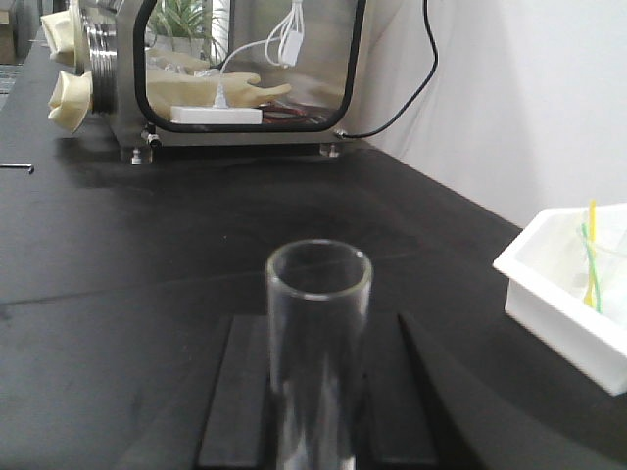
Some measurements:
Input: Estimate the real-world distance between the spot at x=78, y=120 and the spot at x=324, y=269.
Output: Approximately 0.819 m
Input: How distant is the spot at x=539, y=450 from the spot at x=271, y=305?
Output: Approximately 0.053 m
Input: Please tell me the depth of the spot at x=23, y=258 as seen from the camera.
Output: Approximately 0.526 m
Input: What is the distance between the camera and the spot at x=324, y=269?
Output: Approximately 0.105 m
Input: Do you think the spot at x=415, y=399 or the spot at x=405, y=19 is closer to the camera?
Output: The spot at x=415, y=399
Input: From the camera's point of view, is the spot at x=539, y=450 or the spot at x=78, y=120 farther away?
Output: The spot at x=78, y=120
